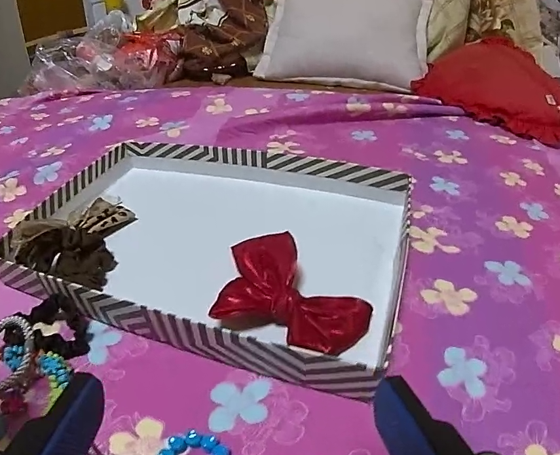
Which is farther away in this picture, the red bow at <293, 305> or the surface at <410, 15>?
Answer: the surface at <410, 15>
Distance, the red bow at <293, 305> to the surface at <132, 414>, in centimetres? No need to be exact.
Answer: 12 centimetres
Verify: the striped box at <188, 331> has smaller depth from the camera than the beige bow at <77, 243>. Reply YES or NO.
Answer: YES
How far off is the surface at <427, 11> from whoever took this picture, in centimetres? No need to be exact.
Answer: 89 centimetres
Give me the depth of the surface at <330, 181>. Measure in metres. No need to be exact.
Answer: 0.39 metres
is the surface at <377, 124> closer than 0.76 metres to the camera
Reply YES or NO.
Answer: YES
